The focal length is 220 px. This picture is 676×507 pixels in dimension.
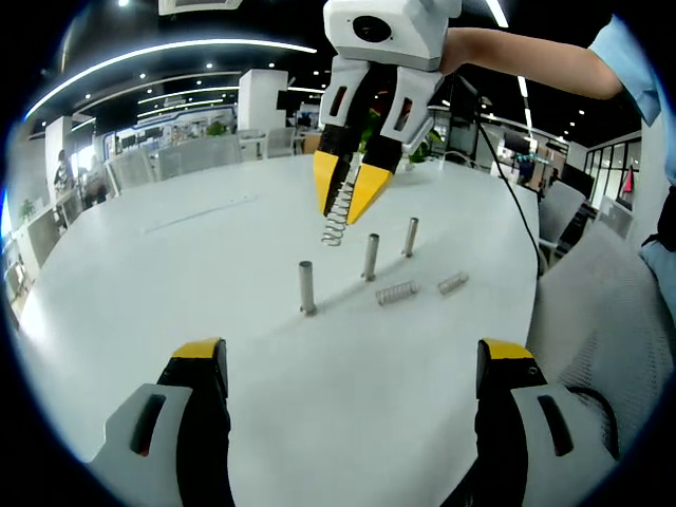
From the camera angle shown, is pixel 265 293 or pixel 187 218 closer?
pixel 265 293

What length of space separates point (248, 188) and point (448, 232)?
52.0 centimetres

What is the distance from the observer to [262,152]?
2744 mm

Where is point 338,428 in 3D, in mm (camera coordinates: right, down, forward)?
(-6, 125, 116)

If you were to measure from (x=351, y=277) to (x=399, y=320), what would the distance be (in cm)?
8.3

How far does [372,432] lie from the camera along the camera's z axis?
0.11 metres

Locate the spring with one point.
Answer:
(335, 224)

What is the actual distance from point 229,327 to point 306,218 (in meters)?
0.27

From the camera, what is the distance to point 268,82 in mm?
3667

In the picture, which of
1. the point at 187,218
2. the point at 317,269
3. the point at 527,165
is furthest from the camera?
the point at 527,165

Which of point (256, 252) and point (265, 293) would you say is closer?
point (265, 293)

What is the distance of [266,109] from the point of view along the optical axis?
3924mm

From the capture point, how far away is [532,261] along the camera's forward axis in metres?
0.33

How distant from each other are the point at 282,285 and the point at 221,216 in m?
0.26

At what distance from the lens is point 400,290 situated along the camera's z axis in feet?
0.78

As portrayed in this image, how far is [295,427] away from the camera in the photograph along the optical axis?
0.371ft

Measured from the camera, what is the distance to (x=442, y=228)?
0.42 metres

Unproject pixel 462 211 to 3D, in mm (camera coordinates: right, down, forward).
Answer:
(298, -90, 523)
